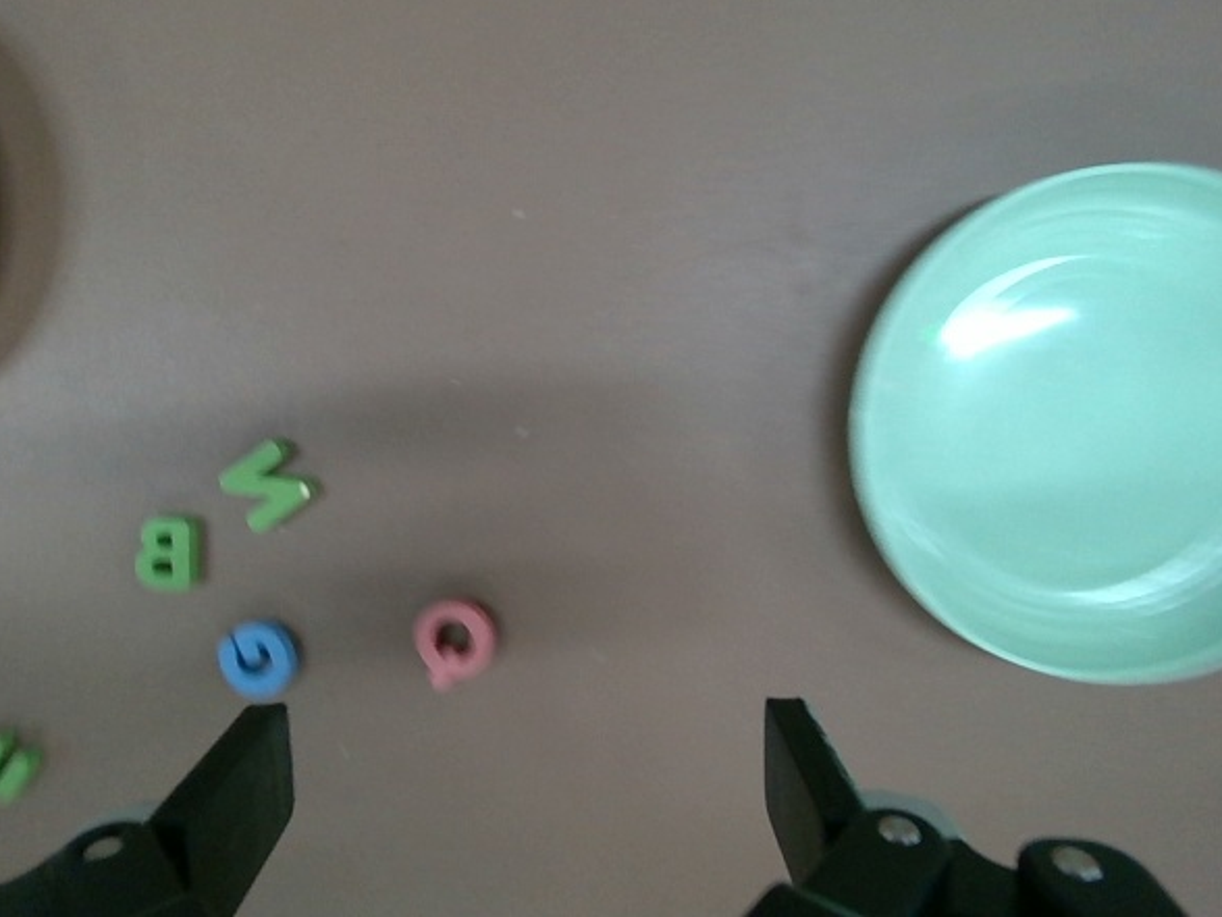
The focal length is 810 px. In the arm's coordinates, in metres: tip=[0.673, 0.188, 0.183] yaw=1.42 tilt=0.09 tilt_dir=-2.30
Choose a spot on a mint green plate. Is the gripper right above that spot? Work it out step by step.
Mint green plate: at (1044, 433)
Where the gripper would land: (585, 533)
Offset right in the image ≈ 0.187 m
Offset up in the image ≈ 0.041 m
Image right, in the arm's axes = (cos(yaw), sin(yaw)) = (cos(1.42), sin(1.42)) = (0.150, 0.989)
Image up, in the arm's axes = (-sin(yaw), cos(yaw)) = (-0.989, 0.150)
Move = offset right × image right + offset up × image up = 0.187 × (0.150, 0.989) + 0.041 × (-0.989, 0.150) = (-0.012, 0.191) m
Goal = tip + move = (0.673, 0.188) + (-0.012, 0.191) = (0.661, 0.379) m
Length of the move = √((-0.012)² + 0.191²) = 0.191 m
Lined up (within 0.02 m)? 0.191 ≥ 0.02, so no
